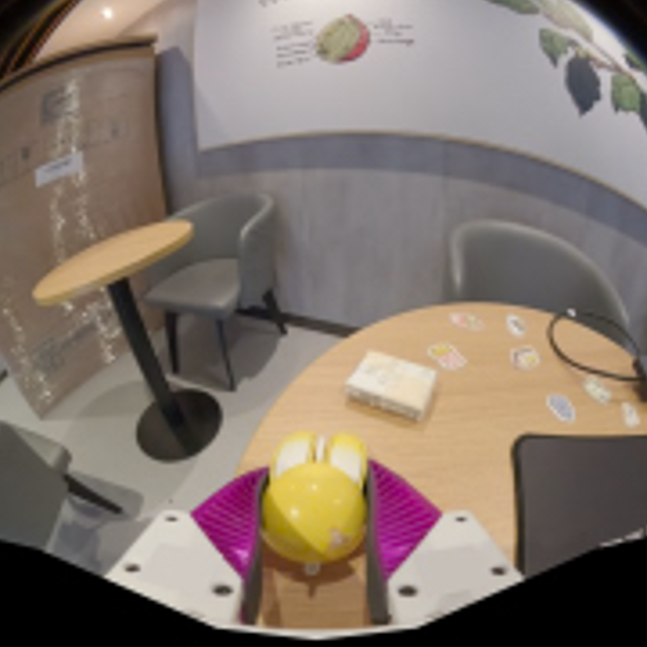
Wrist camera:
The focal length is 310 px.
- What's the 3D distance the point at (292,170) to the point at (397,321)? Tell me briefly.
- approx 4.0 feet
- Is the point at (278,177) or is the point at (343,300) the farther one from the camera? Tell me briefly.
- The farther one is the point at (343,300).
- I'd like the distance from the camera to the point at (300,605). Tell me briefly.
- It's about 0.4 feet away.
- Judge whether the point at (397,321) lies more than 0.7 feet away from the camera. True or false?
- True
